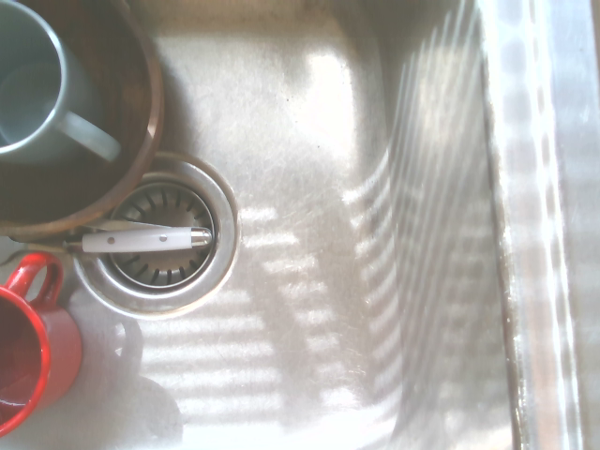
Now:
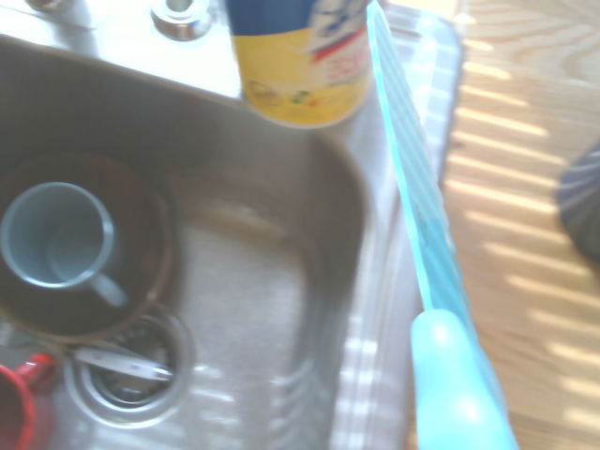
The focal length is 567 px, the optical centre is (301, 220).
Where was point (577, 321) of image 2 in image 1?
out of view
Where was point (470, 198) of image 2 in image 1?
out of view
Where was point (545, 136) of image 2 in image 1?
out of view
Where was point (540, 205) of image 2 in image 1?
out of view
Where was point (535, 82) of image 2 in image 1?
out of view
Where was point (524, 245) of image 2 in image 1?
out of view
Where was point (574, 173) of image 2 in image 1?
out of view
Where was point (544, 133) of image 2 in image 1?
out of view
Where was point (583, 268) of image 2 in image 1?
out of view
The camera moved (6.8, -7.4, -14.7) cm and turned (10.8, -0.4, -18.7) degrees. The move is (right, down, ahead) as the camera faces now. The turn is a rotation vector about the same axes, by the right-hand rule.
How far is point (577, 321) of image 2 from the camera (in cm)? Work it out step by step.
Match in image 1: out of view, so can't triangulate
Depth ≈ 36.7 cm
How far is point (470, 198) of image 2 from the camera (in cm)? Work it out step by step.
Match in image 1: out of view, so can't triangulate
Depth ≈ 38.6 cm
